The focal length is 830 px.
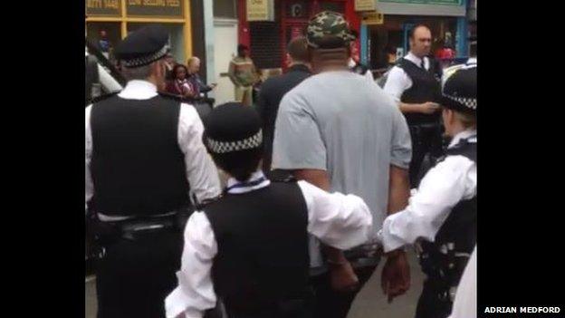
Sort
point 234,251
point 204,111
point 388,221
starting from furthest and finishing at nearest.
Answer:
point 204,111 > point 388,221 > point 234,251

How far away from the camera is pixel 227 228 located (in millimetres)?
2748

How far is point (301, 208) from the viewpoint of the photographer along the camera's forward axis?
287 centimetres

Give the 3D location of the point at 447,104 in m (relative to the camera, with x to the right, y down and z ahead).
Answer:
(0.65, -0.22, 3.30)

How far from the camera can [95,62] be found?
19.5ft

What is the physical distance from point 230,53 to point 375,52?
17.1 ft

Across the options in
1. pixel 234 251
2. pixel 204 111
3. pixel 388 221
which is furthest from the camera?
pixel 204 111

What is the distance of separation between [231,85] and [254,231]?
45.4 ft

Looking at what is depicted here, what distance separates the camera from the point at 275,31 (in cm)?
1769

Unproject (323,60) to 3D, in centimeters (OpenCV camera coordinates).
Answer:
(17, -41, 350)

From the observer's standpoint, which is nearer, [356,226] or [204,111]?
[356,226]

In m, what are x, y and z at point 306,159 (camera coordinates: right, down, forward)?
(0.10, 0.00, 3.32)

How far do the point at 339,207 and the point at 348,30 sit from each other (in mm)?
900

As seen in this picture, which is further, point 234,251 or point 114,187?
point 114,187

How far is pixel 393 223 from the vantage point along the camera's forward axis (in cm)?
325

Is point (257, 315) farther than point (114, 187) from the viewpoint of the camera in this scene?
No

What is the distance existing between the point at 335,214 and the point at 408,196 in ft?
2.41

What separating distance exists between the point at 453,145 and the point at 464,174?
17 centimetres

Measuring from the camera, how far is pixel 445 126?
11.1 ft

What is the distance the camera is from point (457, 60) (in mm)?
9969

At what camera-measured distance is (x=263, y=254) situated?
2807 millimetres

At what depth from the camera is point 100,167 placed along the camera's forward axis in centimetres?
344

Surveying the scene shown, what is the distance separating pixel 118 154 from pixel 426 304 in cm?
144
